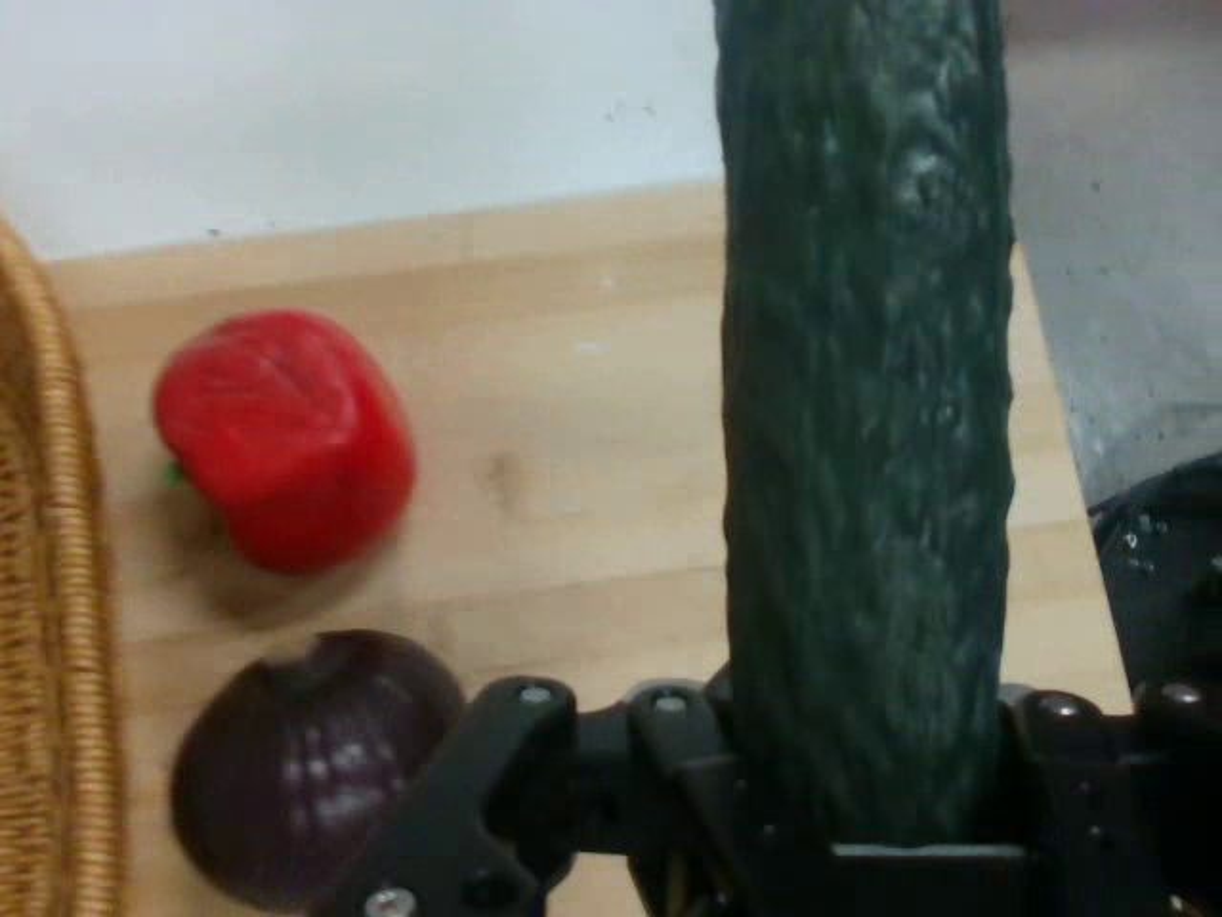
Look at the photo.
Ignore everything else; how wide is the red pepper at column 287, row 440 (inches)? 2.5
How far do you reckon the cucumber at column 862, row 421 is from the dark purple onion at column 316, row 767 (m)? 0.221
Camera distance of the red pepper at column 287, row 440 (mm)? 329
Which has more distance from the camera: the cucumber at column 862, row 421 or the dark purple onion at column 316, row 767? dark purple onion
